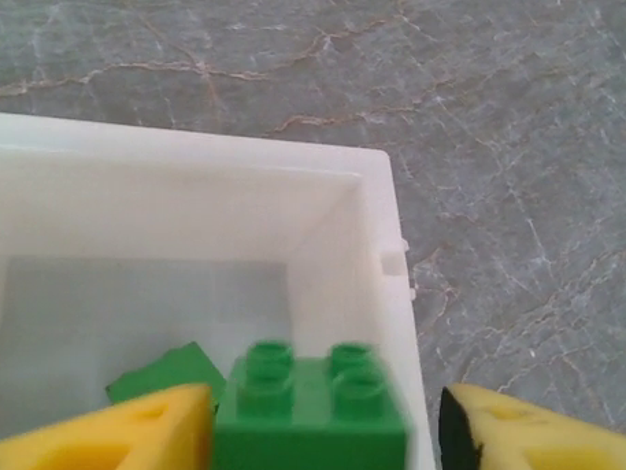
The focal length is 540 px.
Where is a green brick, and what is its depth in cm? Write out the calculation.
Position in the image: (311, 440)
Edges: (214, 441), (407, 441)
Span in the image = 407 − 214 = 193 px
Physical span ≈ 2.8 cm
Depth = focal length × physical span ÷ span in the image = 540 × 2.8 ÷ 193 = 7.8 cm
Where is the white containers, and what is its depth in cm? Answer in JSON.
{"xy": [158, 145], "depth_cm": 13.5}
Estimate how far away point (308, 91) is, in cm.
25.8
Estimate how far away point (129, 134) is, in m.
0.133
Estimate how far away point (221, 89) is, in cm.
24.2
